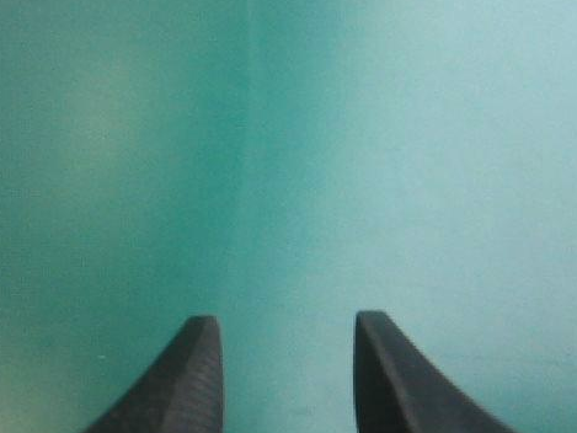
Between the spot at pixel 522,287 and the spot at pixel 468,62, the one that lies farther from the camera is the spot at pixel 468,62.
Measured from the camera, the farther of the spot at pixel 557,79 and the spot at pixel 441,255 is the spot at pixel 557,79.
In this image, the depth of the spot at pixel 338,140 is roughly 12.3 inches.
